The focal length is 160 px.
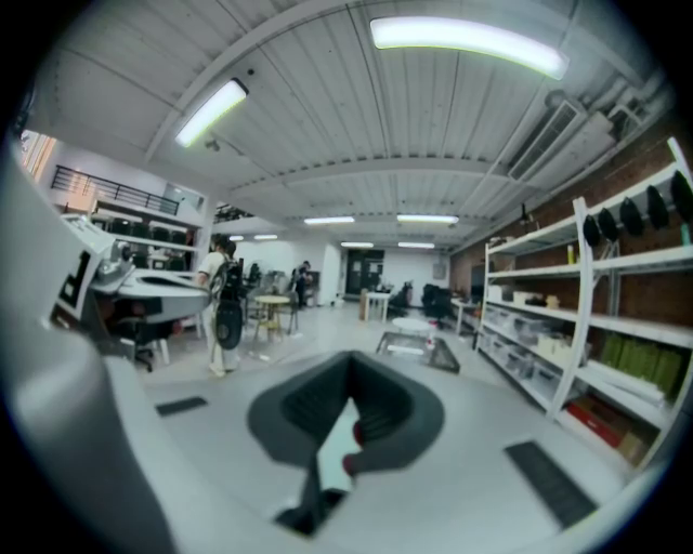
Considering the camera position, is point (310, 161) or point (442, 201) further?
point (442, 201)

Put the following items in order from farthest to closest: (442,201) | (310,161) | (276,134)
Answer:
1. (442,201)
2. (310,161)
3. (276,134)

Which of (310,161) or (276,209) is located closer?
(310,161)

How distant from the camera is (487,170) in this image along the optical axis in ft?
5.170

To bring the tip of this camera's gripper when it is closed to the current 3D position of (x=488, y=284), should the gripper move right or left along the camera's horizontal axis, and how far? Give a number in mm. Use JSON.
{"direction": "right", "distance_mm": 2665}

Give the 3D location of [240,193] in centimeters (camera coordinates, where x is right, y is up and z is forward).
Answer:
(-237.2, 174.9, 294.4)

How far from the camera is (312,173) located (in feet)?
7.928

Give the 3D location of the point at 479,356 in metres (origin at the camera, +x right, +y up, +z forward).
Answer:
(2.300, -1.485, 2.275)

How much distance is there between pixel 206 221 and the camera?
2.695m

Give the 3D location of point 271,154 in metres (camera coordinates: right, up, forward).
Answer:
(-1.214, 1.840, 2.036)

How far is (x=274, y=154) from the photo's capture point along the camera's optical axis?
203.9 cm

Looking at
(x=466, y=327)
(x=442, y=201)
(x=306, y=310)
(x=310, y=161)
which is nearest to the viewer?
(x=310, y=161)

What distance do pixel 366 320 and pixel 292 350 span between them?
254.2 cm

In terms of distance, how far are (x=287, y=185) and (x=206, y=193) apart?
1.884 m

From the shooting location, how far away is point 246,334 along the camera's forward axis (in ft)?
8.696

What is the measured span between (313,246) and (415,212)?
328.2 cm

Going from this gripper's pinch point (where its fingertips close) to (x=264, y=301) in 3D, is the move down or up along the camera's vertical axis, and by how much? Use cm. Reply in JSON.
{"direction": "down", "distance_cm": 41.8}

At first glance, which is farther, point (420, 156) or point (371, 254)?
point (371, 254)

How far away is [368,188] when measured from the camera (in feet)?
9.822

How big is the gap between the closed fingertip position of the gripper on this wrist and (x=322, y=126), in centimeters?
235.7

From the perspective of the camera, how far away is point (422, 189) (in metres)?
2.754

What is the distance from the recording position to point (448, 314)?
458.3cm

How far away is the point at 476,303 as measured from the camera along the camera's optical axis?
11.708ft

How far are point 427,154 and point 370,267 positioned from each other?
13.217ft

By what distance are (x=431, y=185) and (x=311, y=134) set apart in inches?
84.42

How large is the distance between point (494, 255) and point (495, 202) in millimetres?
1096

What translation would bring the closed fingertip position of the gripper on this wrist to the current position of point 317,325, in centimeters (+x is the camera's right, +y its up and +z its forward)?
(-78.4, -121.2, 373.4)
